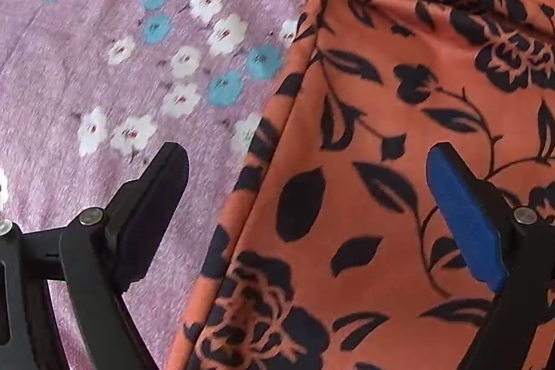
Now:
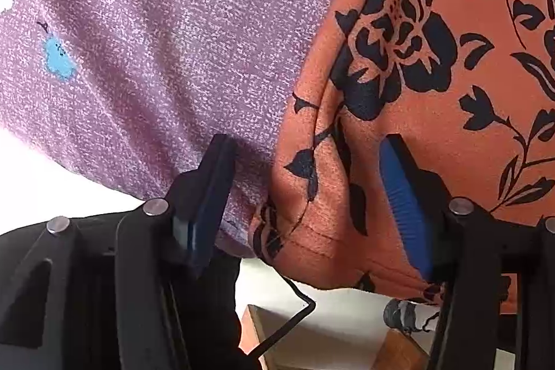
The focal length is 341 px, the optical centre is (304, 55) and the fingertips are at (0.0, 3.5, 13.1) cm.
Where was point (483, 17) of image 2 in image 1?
[372, 289]
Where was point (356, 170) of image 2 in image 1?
out of view
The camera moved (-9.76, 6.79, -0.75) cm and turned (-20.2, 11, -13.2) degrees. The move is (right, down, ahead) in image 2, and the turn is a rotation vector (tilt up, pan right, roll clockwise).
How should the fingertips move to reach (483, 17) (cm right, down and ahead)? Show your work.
Match in image 1: (372, 289)
Lens distortion: too large to triangulate
Estimated depth ≈ 14.3 cm
Right of the camera ≈ 8.4 cm
Down from the camera ≈ -1.8 cm
From the fingertips = (right, down, depth) - fingertips = (8.4, -1.8, 14.3) - (0.0, 3.5, 13.1) = (8.4, -5.3, 1.2) cm
Between the fingers? no
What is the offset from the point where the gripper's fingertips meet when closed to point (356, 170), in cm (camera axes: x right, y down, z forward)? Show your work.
Match in image 1: out of view, so can't triangulate
Estimated depth ≈ 12.0 cm
Right of the camera ≈ 1.9 cm
Down from the camera ≈ 4.3 cm
From the fingertips = (right, down, depth) - fingertips = (1.9, 4.3, 12.0) - (0.0, 3.5, 13.1) = (1.9, 0.8, -1.1) cm
Between the fingers? yes
